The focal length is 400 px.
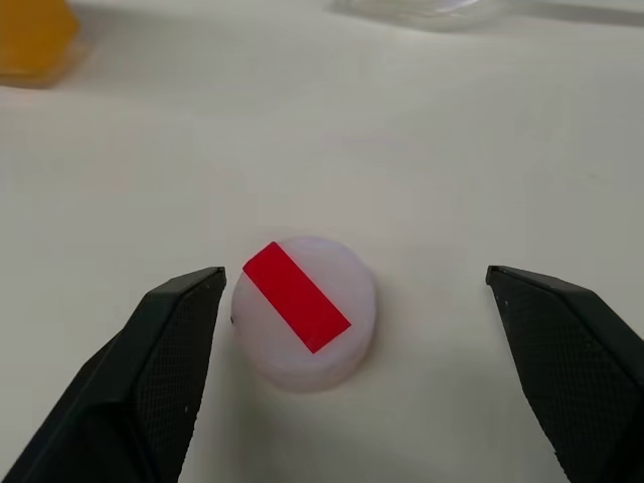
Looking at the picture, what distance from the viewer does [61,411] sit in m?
0.057

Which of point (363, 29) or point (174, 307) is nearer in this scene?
point (174, 307)

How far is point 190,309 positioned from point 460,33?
18.0cm

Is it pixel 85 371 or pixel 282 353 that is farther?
pixel 282 353

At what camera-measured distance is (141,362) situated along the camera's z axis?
60mm

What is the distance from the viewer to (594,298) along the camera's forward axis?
0.072m

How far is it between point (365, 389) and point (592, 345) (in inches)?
1.98

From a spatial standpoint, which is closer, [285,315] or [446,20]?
[285,315]

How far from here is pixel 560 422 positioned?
71mm

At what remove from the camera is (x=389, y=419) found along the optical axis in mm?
93

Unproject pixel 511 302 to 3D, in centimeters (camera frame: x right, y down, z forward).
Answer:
(4.4, 1.4, 8.9)

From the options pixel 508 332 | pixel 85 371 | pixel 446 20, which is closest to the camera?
pixel 85 371

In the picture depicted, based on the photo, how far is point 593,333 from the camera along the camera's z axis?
6.5 cm

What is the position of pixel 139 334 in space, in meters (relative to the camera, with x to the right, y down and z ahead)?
(-0.029, 0.015, 0.065)

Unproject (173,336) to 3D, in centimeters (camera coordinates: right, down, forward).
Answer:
(-2.4, 1.6, 6.9)

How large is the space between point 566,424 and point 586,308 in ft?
0.069

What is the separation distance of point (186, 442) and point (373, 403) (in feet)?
0.145

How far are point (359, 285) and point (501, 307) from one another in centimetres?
3.3

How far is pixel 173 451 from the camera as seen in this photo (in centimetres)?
6.8

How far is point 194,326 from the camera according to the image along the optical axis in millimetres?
77

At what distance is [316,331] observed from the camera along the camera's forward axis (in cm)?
9.3

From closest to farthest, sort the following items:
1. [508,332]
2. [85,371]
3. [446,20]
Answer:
1. [85,371]
2. [508,332]
3. [446,20]

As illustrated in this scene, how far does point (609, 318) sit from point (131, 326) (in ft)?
0.267
